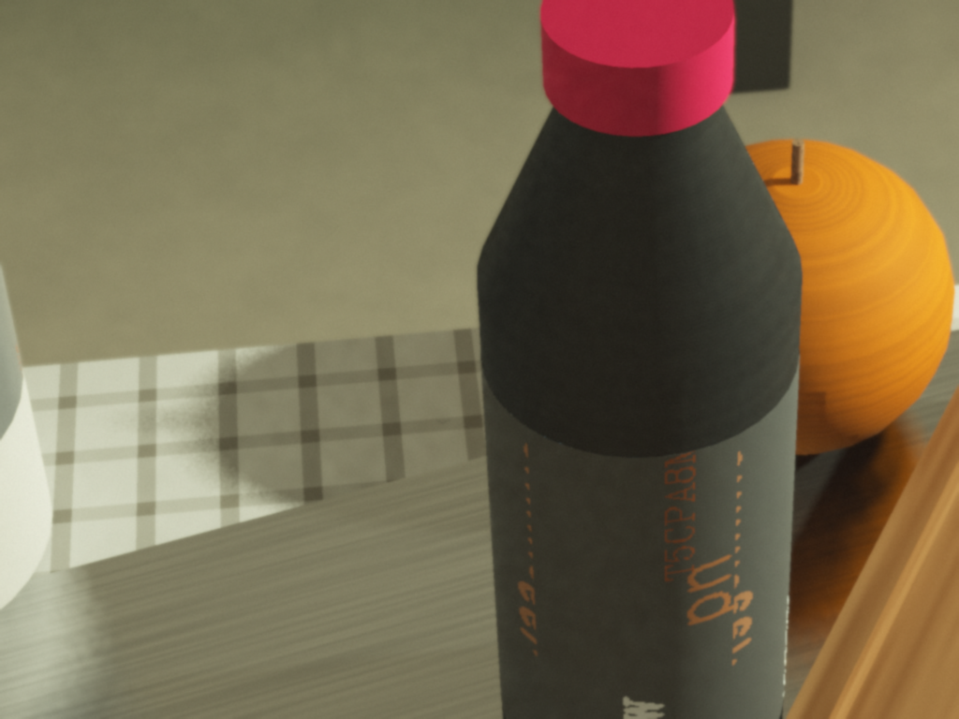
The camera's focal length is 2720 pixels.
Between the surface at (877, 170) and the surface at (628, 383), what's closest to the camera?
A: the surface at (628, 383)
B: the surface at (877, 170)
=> A: the surface at (628, 383)
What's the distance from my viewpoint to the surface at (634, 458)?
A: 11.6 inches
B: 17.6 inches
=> B: 17.6 inches
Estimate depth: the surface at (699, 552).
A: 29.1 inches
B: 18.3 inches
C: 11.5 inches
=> B: 18.3 inches
